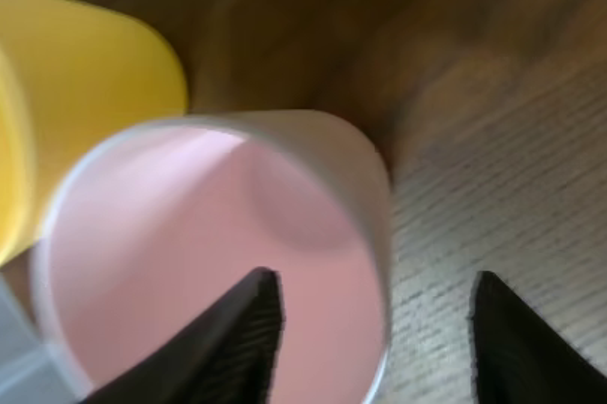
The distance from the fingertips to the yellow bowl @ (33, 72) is 8.5 centimetres.
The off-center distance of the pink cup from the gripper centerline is 3.5 centimetres left.
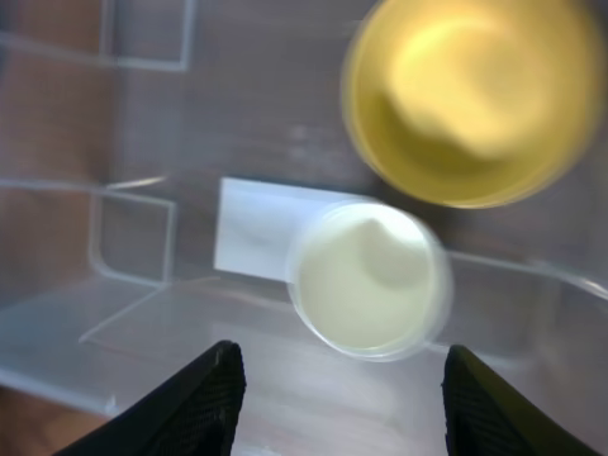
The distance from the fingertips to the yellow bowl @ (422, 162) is 18.5 centimetres.
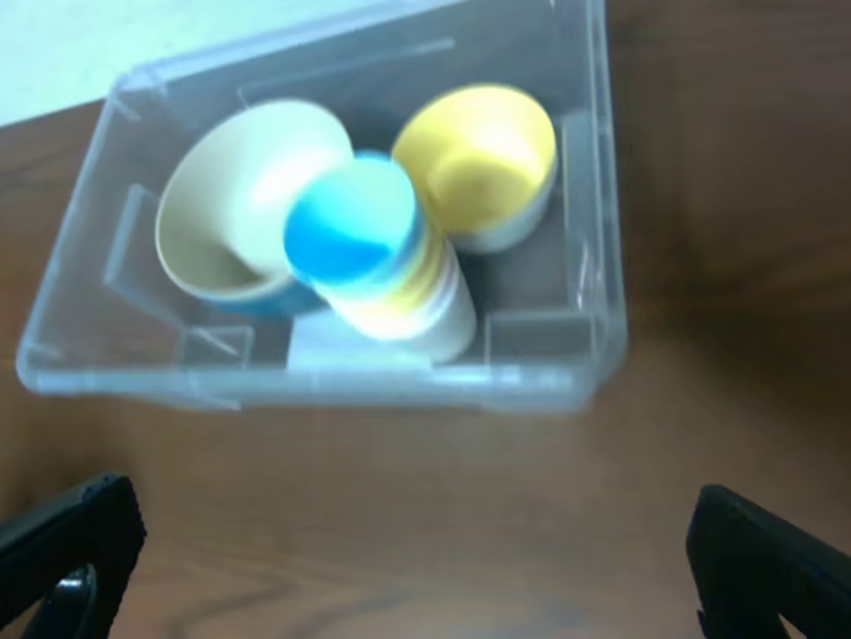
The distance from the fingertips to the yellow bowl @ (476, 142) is 38.7 centimetres.
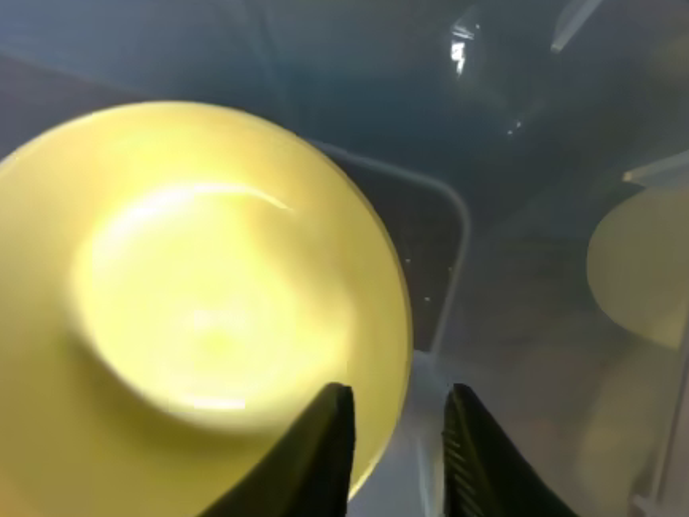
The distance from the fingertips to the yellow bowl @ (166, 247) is 8.5 centimetres.
